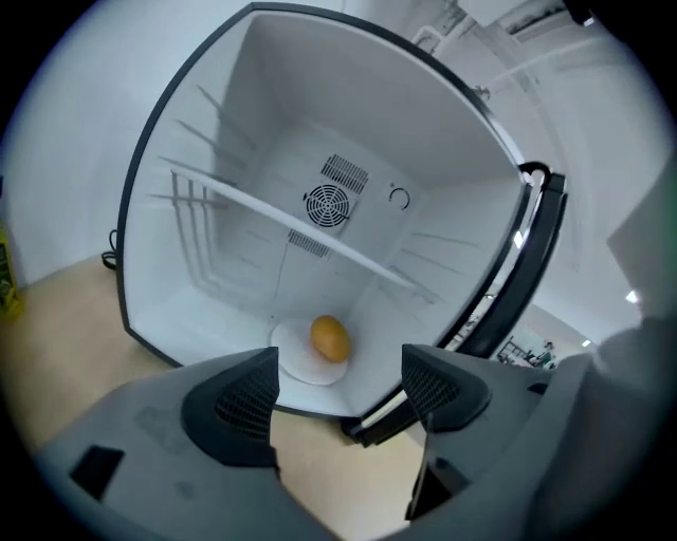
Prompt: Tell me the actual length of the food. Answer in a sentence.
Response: It's about 9.5 centimetres long.

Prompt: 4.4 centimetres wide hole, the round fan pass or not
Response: no

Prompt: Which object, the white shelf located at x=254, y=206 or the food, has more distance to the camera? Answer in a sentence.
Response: The farther one is the food.

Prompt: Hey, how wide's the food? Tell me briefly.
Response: roughly 6.8 centimetres

